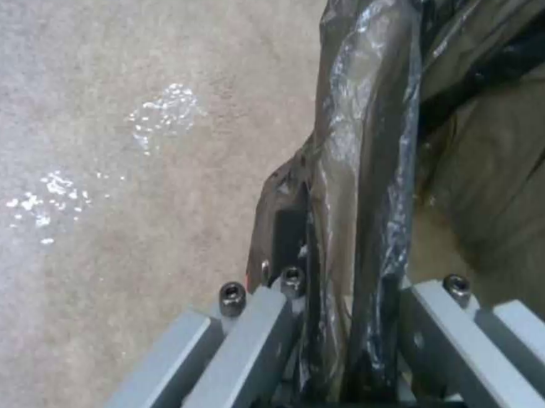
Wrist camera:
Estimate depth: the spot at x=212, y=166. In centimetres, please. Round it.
about 32 centimetres
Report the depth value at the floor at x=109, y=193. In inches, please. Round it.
about 11 inches
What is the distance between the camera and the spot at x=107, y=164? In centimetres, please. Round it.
about 28 centimetres
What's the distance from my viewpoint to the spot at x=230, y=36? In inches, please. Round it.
about 14 inches
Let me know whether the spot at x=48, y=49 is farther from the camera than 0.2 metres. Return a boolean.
true
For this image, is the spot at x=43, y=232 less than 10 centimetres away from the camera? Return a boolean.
false
